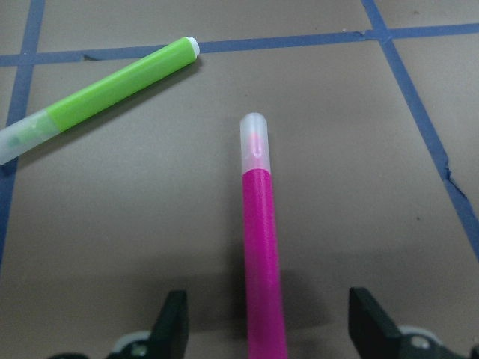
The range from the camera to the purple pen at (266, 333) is 14.4 cm.
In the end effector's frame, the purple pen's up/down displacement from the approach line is 0.4 cm down.
